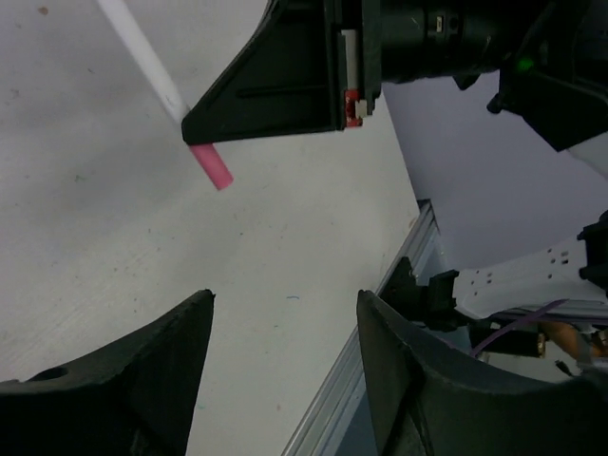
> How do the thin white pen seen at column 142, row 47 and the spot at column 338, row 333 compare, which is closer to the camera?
thin white pen seen at column 142, row 47
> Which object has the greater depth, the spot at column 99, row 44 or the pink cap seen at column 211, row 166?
spot at column 99, row 44
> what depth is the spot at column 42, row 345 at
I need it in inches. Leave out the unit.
10.2
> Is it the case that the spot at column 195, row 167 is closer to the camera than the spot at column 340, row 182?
yes
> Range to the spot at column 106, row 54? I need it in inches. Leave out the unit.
12.1
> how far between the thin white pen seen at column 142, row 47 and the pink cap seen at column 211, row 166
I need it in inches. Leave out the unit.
2.5
